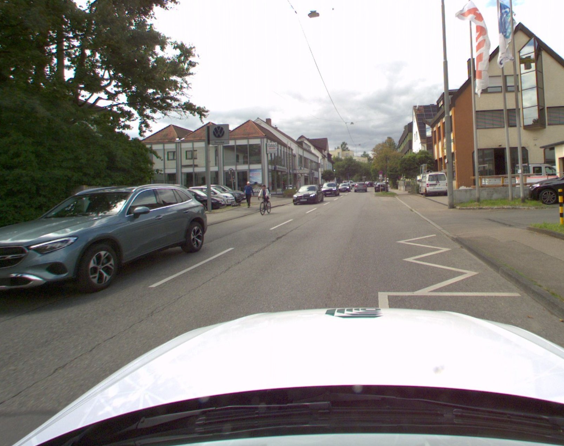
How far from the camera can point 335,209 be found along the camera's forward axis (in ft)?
60.3

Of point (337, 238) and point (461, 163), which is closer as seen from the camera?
point (337, 238)

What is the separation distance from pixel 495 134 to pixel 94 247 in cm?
2751

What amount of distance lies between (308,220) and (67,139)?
8.23 metres

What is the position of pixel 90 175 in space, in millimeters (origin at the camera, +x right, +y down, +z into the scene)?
(-5917, -1594, 12169)

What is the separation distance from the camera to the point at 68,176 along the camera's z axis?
11006 mm

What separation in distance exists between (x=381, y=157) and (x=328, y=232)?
25.5 metres

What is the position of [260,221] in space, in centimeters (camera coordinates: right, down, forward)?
(-75, -10, 1491)

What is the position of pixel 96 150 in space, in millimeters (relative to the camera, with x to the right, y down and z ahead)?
(-5604, -2328, 11743)

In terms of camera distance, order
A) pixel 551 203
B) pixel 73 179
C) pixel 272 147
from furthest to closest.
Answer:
pixel 272 147 → pixel 551 203 → pixel 73 179

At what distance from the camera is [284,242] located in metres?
9.10

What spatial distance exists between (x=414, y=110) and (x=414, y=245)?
4425 cm

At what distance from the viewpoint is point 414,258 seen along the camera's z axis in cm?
625

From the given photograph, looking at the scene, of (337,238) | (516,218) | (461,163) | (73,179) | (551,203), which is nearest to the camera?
(337,238)

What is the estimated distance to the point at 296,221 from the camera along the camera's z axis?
44.0ft

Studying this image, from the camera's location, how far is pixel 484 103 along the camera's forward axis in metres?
23.7

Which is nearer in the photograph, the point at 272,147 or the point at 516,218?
the point at 516,218

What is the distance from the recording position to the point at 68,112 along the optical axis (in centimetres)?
1166

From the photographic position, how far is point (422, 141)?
4161 centimetres

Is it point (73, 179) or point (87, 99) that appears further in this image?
point (87, 99)

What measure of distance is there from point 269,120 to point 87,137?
48.4m

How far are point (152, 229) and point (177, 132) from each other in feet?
128

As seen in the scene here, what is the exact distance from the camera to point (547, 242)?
6.14m
